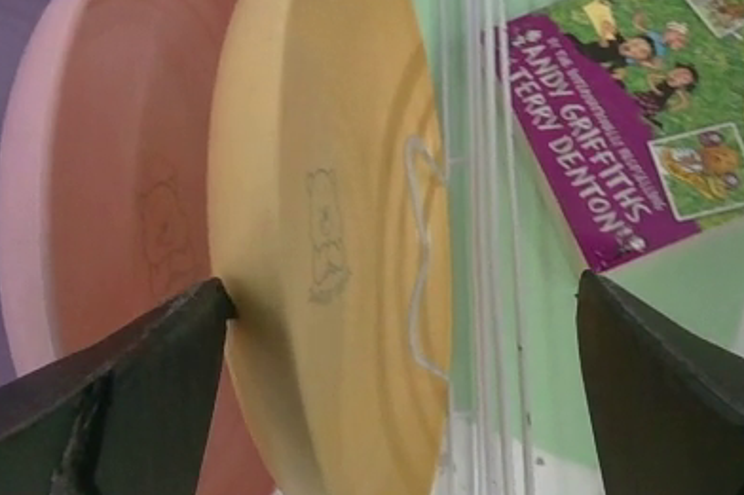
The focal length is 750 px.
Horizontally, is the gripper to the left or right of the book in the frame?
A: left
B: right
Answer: A
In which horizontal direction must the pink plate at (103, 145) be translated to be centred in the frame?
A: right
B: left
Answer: A
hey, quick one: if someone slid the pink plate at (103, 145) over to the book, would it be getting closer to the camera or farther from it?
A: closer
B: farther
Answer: B
